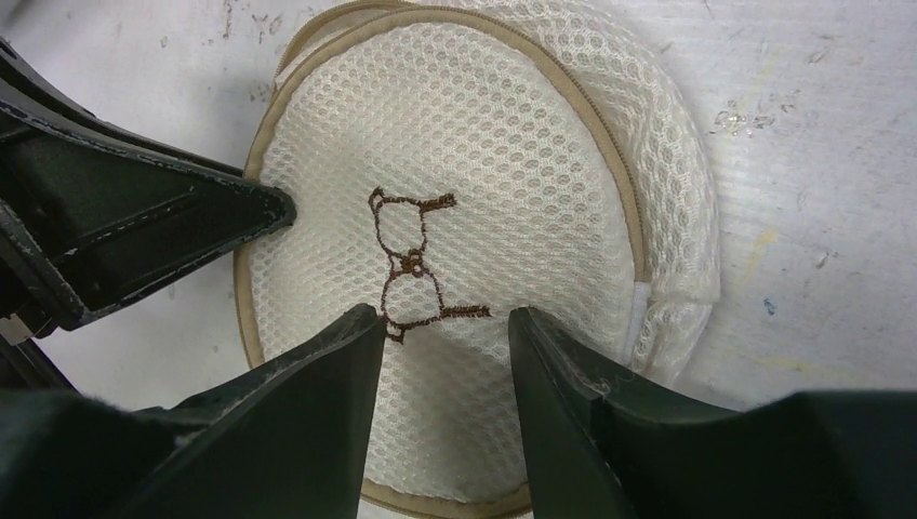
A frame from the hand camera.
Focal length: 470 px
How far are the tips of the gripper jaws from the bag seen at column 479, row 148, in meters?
The gap is 0.053 meters.
